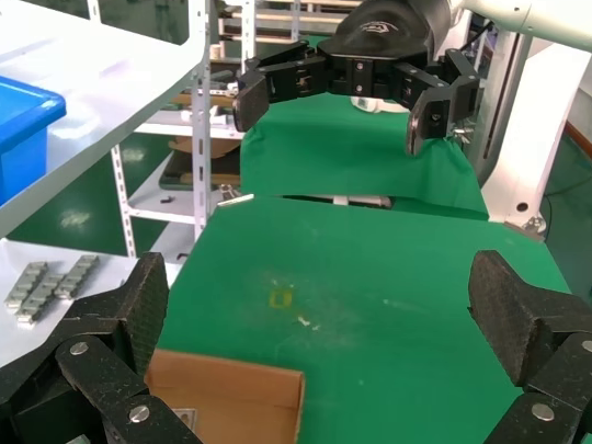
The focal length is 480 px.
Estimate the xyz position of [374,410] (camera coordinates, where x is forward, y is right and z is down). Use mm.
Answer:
(534, 88, 213)

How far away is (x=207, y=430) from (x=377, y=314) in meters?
0.29

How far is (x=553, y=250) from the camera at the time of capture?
2.50m

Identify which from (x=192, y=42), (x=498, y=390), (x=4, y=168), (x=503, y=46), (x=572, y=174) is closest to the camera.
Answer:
(x=4, y=168)

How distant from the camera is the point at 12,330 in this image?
2.471ft

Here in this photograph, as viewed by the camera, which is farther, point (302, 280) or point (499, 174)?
point (499, 174)

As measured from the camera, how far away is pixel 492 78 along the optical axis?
1.93 m

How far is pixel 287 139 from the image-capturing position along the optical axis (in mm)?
1416

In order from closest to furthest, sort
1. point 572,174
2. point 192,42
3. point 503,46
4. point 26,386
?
point 26,386 < point 192,42 < point 503,46 < point 572,174

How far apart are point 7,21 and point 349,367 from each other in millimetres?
693

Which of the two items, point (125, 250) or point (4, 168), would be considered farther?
point (125, 250)

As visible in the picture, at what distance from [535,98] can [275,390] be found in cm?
166.9

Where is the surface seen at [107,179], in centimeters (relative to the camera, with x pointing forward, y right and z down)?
(263.0, -104.6, -23.7)

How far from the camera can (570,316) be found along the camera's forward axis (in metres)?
0.12

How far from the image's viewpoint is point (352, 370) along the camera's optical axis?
583 mm

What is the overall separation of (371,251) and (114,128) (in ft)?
1.54

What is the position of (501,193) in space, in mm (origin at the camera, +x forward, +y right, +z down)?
(2026, 863, -119)

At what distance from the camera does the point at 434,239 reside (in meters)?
0.84

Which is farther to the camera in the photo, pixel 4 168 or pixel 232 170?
pixel 232 170

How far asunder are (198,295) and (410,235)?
1.273 ft

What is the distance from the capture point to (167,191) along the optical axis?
75.76 inches

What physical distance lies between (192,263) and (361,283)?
263 millimetres

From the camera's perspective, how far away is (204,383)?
52.6cm
